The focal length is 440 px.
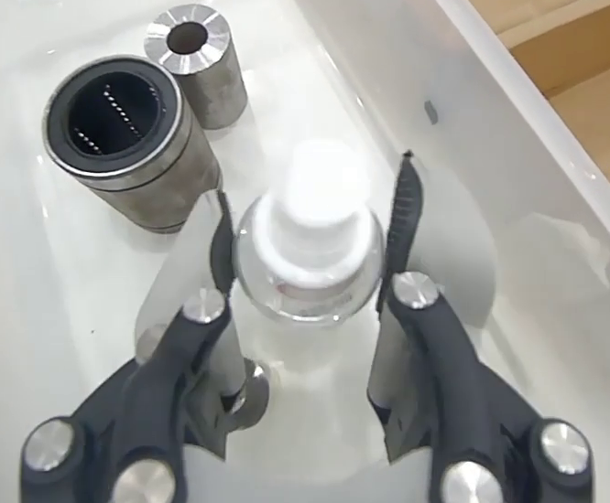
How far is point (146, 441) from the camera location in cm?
6.9

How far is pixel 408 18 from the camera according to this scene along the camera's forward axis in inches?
5.90

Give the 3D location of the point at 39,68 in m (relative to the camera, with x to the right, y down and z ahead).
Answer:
(-0.152, -0.104, 0.241)

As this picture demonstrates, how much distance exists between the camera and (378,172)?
219 millimetres

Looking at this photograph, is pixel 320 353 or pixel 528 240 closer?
pixel 528 240

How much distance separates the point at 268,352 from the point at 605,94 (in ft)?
0.732

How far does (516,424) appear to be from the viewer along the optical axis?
0.247 ft

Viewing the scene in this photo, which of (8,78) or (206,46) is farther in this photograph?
(8,78)

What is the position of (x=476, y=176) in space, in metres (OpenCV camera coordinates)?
(0.063, -0.027, 0.158)

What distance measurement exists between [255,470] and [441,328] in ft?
0.453

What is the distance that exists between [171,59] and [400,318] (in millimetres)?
155

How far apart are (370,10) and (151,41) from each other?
0.318 feet

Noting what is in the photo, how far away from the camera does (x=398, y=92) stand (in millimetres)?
186

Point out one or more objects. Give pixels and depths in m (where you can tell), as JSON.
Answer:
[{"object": "large black-bored bearing", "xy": [125, 141]}, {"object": "small steel sleeve", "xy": [198, 64], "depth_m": 0.181}]

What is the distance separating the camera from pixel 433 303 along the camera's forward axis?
0.088m

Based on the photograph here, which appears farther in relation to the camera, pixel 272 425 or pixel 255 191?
pixel 255 191

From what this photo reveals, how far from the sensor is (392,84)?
0.188 metres

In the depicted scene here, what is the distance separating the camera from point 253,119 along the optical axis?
0.229 metres
